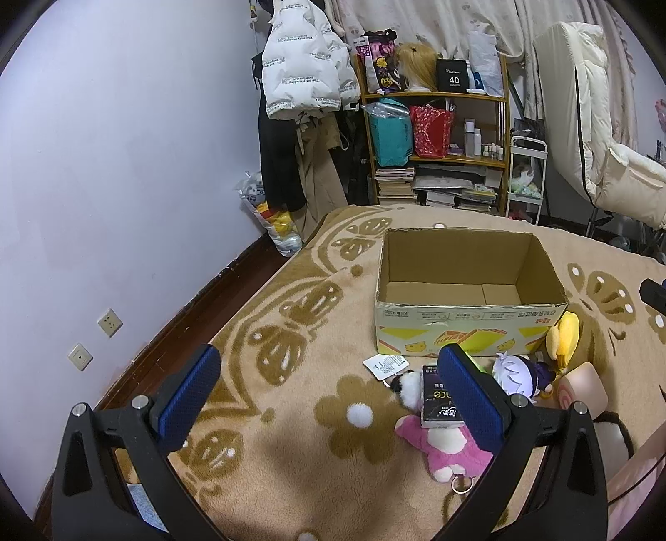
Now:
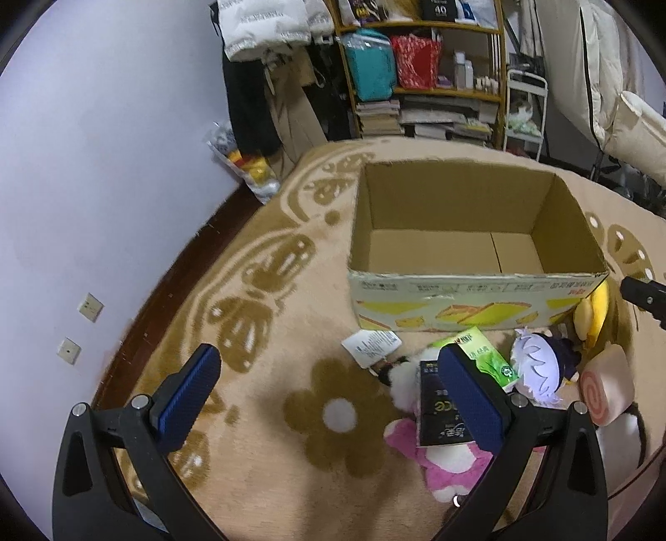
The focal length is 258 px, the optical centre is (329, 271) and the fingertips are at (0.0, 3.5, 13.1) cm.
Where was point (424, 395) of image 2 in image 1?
[425, 389]
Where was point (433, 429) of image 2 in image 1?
[432, 411]
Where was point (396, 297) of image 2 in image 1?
[407, 323]
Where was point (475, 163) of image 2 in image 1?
[469, 231]
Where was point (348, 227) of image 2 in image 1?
[371, 277]
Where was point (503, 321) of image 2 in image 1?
[486, 348]
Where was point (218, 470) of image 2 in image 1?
[250, 461]
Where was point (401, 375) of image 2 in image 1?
[409, 381]
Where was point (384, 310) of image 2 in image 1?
[398, 335]
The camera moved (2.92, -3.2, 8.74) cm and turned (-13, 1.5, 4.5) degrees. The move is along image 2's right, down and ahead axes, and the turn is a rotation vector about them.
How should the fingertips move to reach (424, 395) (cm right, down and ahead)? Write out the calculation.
Same point in image 1: (425, 389)
Lens distortion: significant, but it mostly cancels in the depth
Without the rotation = (425, 389) rotated by (13, -1.5, -4.5) degrees = (417, 316)
Parallax in y = 316 − 395 = -79 px
Pixels from centre = 316 − 271 = 45 px
Depth = (focal length × move down − pixels from centre × move ahead) ÷ parallax = (258 × (-3.2) − 45 × 8.74) ÷ (-79) = (-825.6 − 393.3) ÷ (-79) = -1218.9 ÷ (-79) = 15.4 cm
Right of the camera ≈ 6.5 cm
Down from the camera ≈ 8.5 cm
Offset = (right, down, depth) − fingertips = (6.5, 8.5, 15.4) − (0.0, 3.5, 13.1) = (6.5, 5.0, 2.3) cm
Between the fingers? no
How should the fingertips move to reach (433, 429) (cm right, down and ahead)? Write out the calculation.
Same point in image 1: (432, 411)
Lens distortion: significant, but it mostly cancels in the depth
Without the rotation = (432, 411) rotated by (13, -1.5, -4.5) degrees = (423, 334)
Parallax in y = 334 − 429 = -95 px
Pixels from centre = 334 − 271 = 63 px
Depth = (focal length × move down − pixels from centre × move ahead) ÷ parallax = (258 × (-3.2) − 63 × 8.74) ÷ (-95) = (-825.6 − 550.62) ÷ (-95) = -1376.22 ÷ (-95) = 14.5 cm
Right of the camera ≈ 7.3 cm
Down from the camera ≈ 11.1 cm
Offset = (right, down, depth) − fingertips = (7.3, 11.1, 14.5) − (0.0, 3.5, 13.1) = (7.3, 7.6, 1.4) cm
Between the fingers? no
